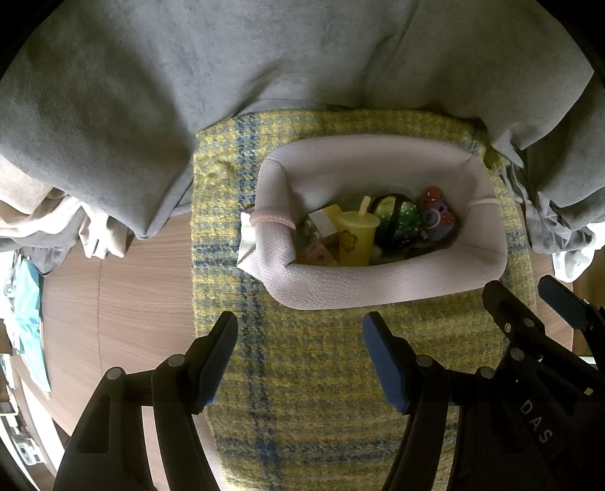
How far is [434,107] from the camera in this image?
9.48 inches

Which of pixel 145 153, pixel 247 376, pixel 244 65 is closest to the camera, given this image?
pixel 244 65

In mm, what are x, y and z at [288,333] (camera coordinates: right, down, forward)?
(-12, 93, 260)

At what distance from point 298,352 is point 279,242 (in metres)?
0.151

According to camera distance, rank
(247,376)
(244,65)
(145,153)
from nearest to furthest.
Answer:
(244,65), (145,153), (247,376)

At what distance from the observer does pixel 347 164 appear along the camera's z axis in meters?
0.205

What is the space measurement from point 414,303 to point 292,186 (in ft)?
0.638

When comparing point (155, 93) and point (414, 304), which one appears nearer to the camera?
point (155, 93)

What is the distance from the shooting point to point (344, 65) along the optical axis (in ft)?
0.595

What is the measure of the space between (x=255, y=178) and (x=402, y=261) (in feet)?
0.702

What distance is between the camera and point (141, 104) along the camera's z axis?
0.160 metres

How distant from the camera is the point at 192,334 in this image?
0.274 meters

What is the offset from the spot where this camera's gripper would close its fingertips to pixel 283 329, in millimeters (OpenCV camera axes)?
(-17, 54, 131)

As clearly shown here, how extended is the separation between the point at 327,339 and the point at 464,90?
33.6 centimetres

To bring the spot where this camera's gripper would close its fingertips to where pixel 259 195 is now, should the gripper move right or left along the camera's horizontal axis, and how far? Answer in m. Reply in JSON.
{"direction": "left", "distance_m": 0.032}

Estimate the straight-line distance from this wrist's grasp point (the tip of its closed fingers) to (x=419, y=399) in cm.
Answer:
8.6

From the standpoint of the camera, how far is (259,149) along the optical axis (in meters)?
0.283

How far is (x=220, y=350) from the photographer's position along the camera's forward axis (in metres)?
0.087

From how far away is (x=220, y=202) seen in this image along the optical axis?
290 mm

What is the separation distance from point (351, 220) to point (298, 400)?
8.54 inches

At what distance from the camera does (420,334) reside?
243mm

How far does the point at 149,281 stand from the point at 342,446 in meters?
0.358

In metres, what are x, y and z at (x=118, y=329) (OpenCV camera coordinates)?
(-0.304, 0.127, 0.289)

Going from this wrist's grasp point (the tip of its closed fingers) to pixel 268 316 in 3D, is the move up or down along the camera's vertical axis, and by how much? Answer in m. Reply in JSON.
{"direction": "down", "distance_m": 0.039}

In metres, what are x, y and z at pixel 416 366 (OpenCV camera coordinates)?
(0.042, 0.040, 0.068)

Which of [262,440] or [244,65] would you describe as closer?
[244,65]

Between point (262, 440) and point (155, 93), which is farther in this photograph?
point (262, 440)
